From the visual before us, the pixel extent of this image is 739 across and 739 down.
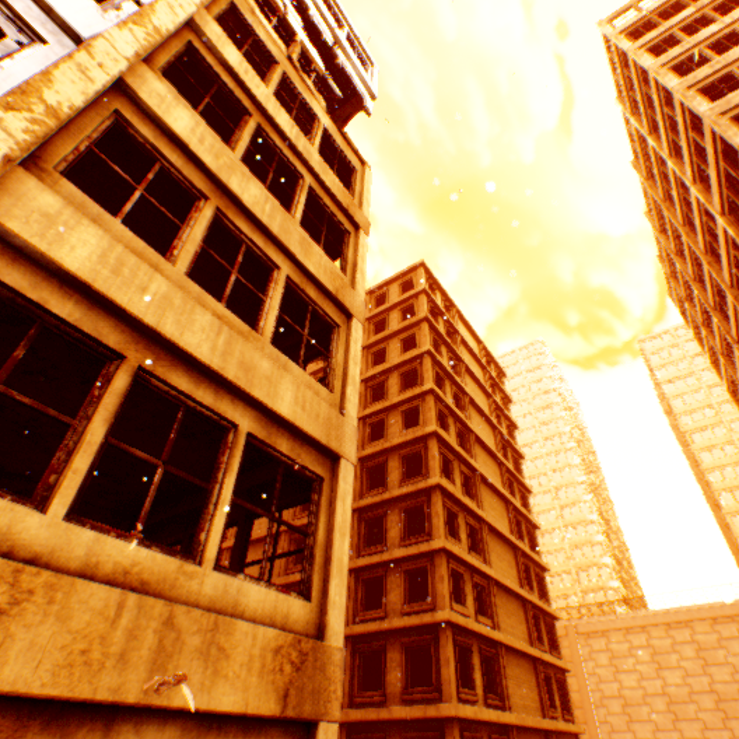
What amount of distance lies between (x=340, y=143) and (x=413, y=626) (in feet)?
58.8

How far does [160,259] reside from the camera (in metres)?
5.21

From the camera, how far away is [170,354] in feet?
15.8

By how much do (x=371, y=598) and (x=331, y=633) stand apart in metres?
23.1

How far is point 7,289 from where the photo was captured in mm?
3811

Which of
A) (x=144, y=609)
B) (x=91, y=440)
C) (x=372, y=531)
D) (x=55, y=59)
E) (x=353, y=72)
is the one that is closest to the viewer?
(x=144, y=609)

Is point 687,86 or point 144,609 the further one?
point 687,86

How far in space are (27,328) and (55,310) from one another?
146 centimetres

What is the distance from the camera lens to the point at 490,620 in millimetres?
20910

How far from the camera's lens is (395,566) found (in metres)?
20.7

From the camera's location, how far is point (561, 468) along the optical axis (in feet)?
225

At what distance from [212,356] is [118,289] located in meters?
1.12

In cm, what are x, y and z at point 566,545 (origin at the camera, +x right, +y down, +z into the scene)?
(2804, 2498, 6161)

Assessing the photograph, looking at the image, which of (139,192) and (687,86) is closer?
(139,192)

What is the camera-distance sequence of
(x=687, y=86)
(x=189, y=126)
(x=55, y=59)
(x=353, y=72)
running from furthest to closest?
(x=687, y=86)
(x=353, y=72)
(x=189, y=126)
(x=55, y=59)

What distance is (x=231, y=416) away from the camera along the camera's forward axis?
516cm

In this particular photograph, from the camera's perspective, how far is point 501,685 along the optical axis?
19.4 meters

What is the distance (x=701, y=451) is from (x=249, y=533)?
6999 centimetres

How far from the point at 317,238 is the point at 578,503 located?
66182mm

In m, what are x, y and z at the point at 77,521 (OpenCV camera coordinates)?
(-2.25, 1.18, 3.56)

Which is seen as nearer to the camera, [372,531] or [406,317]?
[372,531]

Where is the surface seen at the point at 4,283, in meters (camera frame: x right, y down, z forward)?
(-2.92, -0.69, 3.78)

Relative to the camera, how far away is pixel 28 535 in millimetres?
3225
